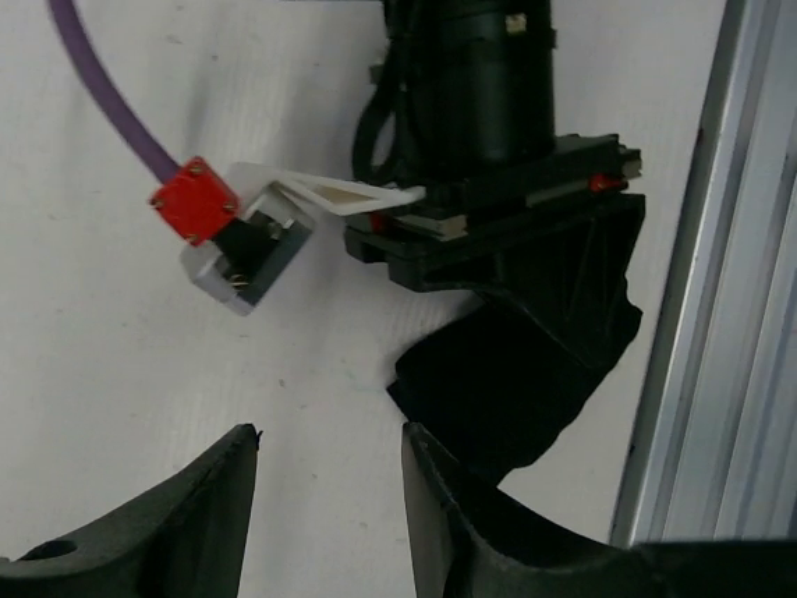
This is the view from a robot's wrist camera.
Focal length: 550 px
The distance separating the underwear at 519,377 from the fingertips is 5.4 inches.
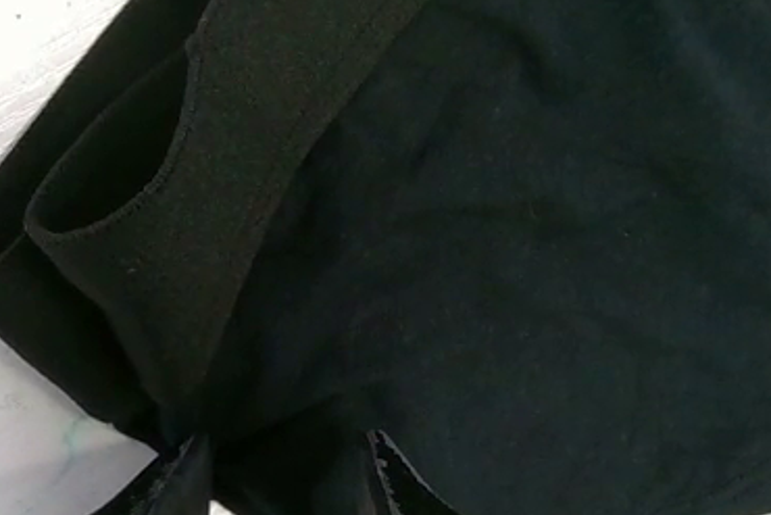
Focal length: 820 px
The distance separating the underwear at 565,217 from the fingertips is 3.2 inches.
